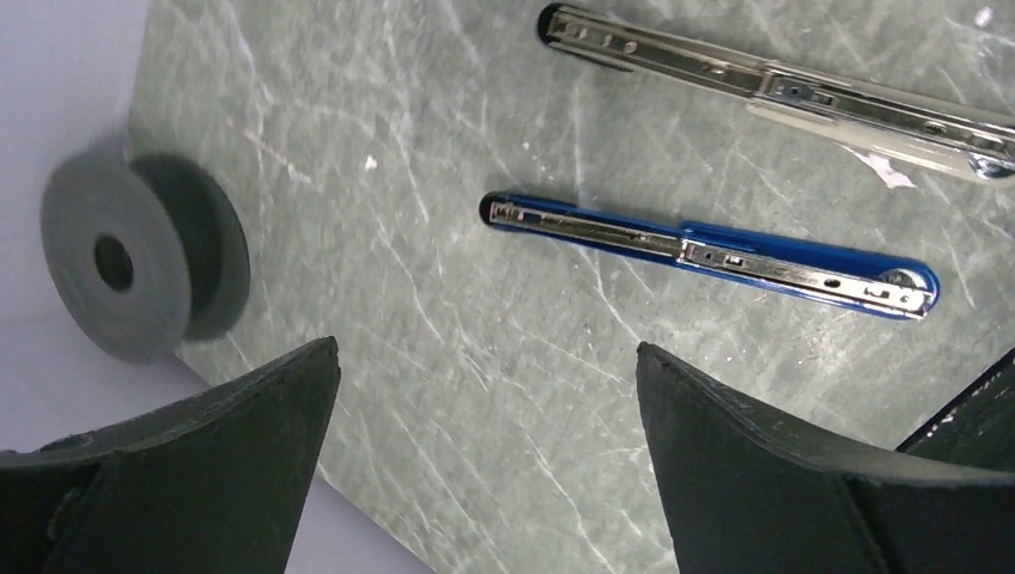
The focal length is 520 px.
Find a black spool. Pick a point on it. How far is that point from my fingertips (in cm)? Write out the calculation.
Where the fingertips would meet: pixel (484, 351), depth ≈ 14.9 cm
Black spool: pixel (143, 232), depth ≈ 44.8 cm
Ahead = object depth − fingertip depth = 44.8 − 14.9 = 29.9 cm
Right of the fingertips ≈ -31.2 cm
Down from the fingertips ≈ -6.8 cm
Distance = √(ahead² + right² + down²) = √(29.9² + (-31.2)² + (-6.8)²) = 43.7 cm
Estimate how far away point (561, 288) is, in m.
0.395
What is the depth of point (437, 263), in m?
0.428
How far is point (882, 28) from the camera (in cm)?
28.8
